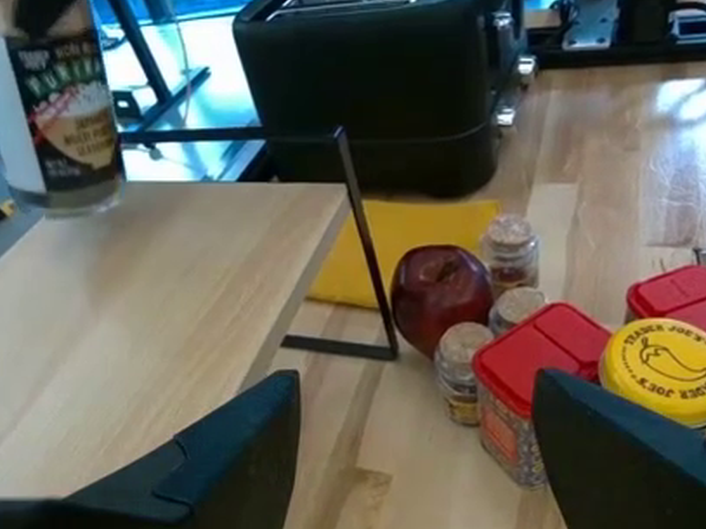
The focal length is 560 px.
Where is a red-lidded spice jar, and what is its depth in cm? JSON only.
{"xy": [555, 340], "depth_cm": 28.1}
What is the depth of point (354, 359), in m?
0.406
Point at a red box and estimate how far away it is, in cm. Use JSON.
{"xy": [687, 297], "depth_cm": 28.1}
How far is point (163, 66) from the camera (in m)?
3.201
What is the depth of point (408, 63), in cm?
44.2
